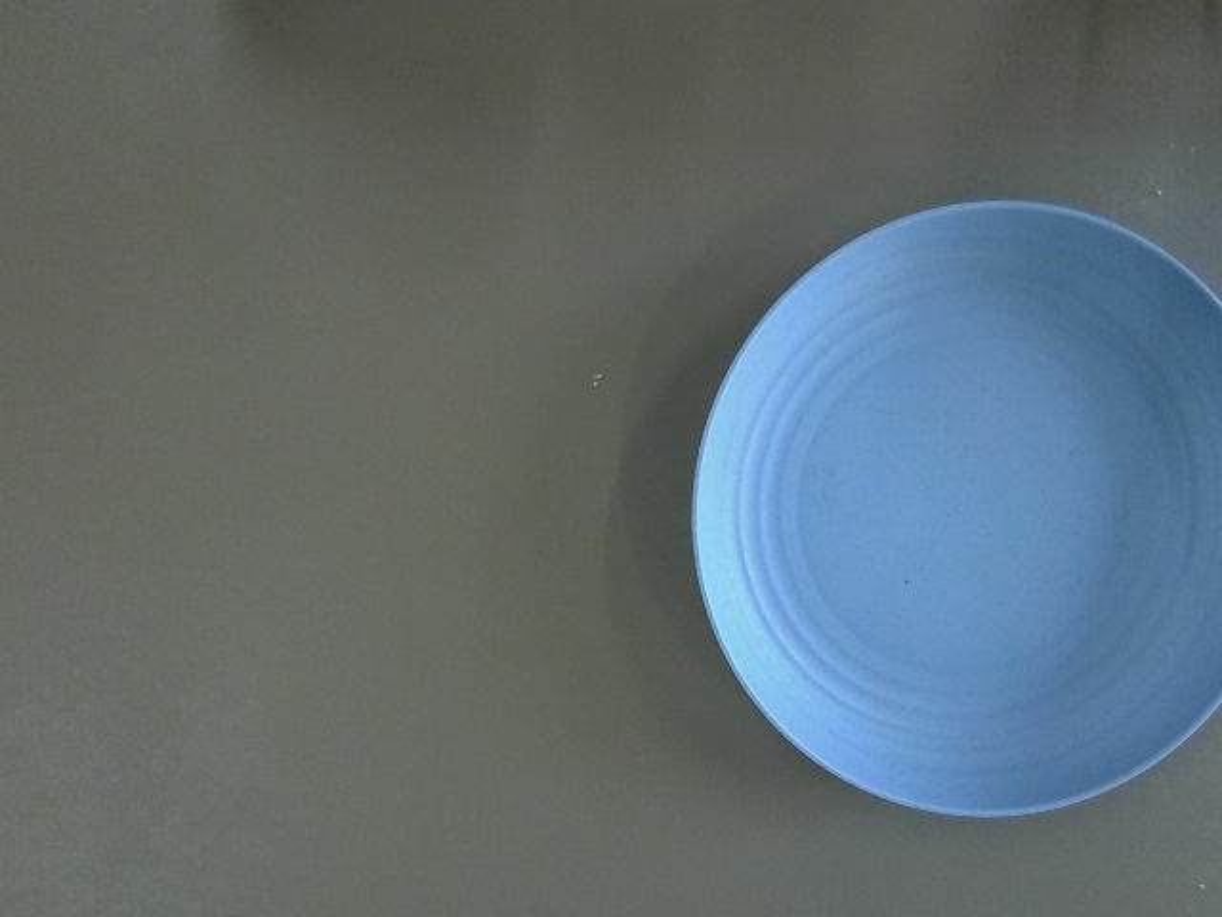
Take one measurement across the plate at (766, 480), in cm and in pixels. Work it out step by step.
Real span ≈ 22.4 cm
Opposite edges: (957, 205), (957, 814)
Apparent span = 814 - 205 = 609 px
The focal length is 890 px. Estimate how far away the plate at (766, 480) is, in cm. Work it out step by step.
Distance = focal length · real span / apparent span = 890 · 22.4 / 609 = 32.7 cm
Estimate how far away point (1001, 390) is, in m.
0.346
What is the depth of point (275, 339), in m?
0.333
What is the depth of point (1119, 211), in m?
0.350
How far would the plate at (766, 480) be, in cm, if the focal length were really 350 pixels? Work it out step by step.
Distance = focal length · real span / apparent span = 350 · 22.4 / 609 = 12.9 cm
